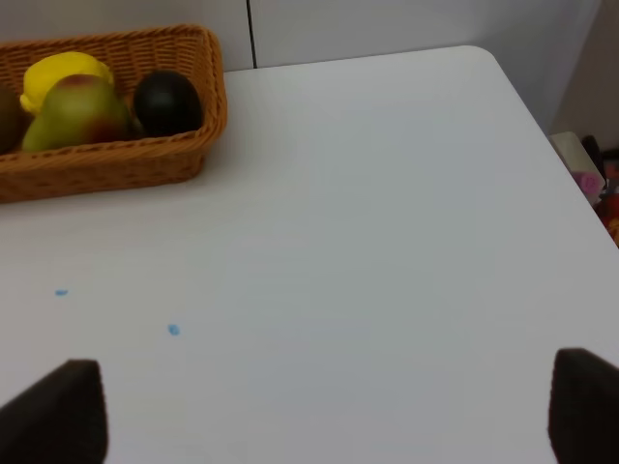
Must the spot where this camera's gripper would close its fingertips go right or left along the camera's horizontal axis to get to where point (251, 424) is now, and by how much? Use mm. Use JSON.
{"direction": "left", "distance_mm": 43}

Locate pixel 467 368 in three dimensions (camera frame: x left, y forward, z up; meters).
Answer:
(-0.114, 0.420, -0.095)

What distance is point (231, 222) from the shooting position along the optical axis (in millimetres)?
525

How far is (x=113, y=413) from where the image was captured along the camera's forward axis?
405 millimetres

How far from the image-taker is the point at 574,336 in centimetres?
43.5

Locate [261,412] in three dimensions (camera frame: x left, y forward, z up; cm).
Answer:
(3.2, 40.1, -12.1)

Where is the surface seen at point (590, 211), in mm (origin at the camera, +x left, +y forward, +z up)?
(-251, 523, 22)

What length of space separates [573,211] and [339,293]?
0.747 feet

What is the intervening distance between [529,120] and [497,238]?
17.9cm

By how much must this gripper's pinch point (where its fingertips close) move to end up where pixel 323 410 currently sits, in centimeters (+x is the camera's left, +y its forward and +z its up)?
(-0.6, 28.1, -8.9)

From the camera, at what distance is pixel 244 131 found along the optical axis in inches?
24.21

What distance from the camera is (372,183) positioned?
1.823ft

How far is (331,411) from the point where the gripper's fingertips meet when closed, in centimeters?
29.5

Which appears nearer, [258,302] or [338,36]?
[258,302]

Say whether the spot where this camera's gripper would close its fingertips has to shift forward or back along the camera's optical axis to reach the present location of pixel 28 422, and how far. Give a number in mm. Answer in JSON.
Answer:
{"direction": "back", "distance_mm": 28}

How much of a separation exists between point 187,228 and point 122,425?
0.602 feet

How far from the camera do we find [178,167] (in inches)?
20.97

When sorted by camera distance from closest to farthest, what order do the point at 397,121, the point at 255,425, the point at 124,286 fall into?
1. the point at 255,425
2. the point at 124,286
3. the point at 397,121

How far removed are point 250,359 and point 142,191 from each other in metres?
0.22

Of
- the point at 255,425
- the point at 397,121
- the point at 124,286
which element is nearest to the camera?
the point at 255,425

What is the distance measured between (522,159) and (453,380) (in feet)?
0.85

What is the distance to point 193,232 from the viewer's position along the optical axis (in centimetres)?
51.8

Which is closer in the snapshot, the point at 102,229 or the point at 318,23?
the point at 102,229

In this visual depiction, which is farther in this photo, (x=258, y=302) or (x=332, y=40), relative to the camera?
(x=332, y=40)

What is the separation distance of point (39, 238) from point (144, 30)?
24.4cm

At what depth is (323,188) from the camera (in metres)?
0.55

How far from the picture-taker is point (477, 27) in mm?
700
